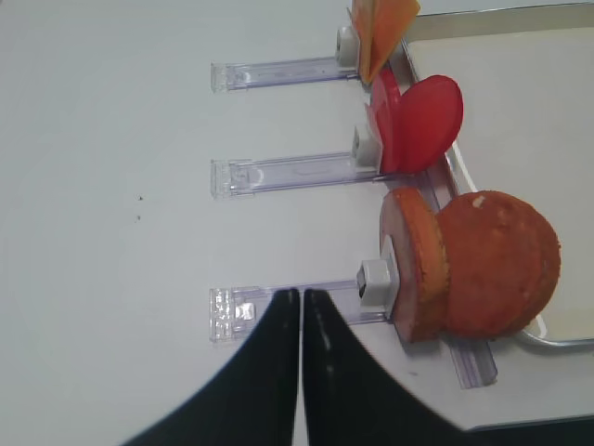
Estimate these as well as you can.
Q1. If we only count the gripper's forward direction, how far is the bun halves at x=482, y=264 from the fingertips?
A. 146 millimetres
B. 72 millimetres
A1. A

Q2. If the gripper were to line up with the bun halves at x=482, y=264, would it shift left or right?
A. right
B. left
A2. A

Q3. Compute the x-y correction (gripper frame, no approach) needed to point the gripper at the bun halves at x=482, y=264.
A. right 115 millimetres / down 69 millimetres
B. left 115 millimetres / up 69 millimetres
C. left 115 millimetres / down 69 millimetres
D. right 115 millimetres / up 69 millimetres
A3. A

